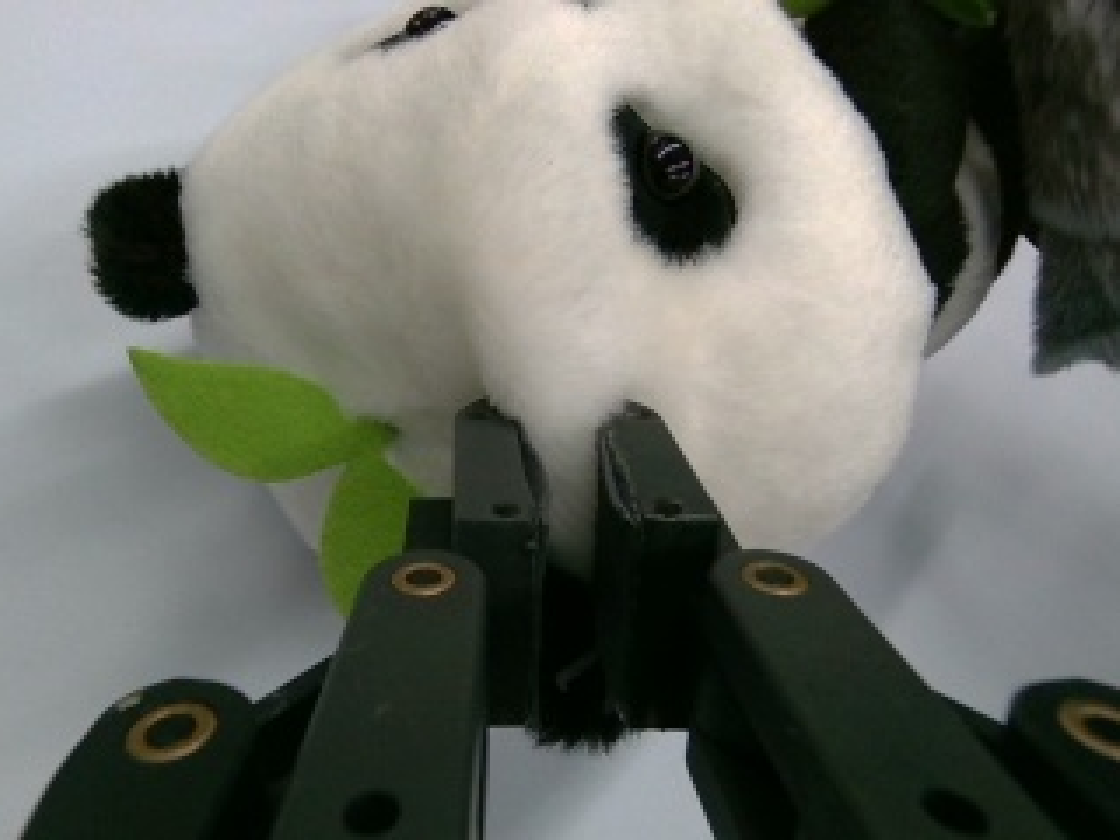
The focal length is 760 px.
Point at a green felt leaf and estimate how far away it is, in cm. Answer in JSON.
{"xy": [253, 414], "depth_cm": 13.3}
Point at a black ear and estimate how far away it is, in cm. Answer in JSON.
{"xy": [134, 218], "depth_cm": 13.0}
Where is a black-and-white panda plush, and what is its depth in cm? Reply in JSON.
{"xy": [561, 208], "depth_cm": 11.1}
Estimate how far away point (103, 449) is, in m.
0.164
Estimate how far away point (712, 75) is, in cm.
9.7
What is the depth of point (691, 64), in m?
0.097
